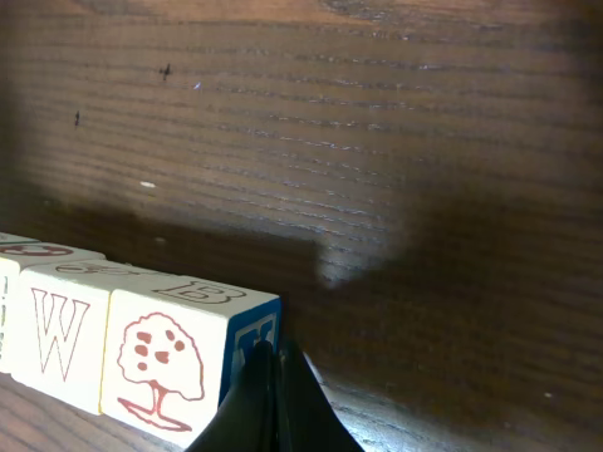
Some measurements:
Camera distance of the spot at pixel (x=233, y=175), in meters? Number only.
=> 0.116
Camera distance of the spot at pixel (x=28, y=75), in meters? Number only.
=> 0.139
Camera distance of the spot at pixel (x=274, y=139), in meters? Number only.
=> 0.112
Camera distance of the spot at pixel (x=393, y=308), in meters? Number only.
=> 0.103
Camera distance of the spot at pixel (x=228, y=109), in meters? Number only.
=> 0.116
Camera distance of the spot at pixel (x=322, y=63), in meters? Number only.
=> 0.109
